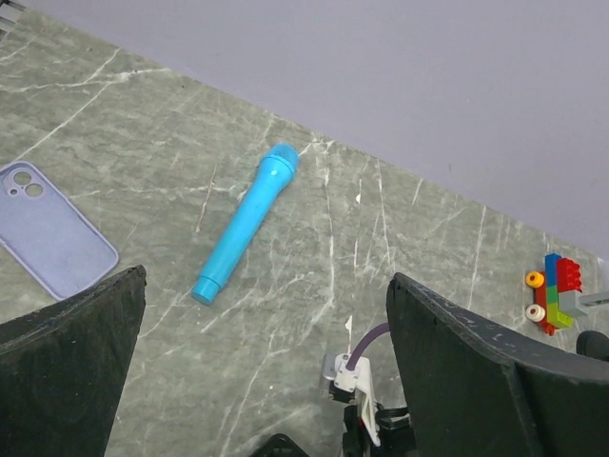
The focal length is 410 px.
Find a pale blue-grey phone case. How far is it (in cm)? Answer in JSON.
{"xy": [38, 226], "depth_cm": 42.3}
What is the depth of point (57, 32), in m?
0.514
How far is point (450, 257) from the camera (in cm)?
66.8
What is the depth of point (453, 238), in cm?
68.7
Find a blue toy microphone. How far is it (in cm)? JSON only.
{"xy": [279, 162], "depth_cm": 53.3}
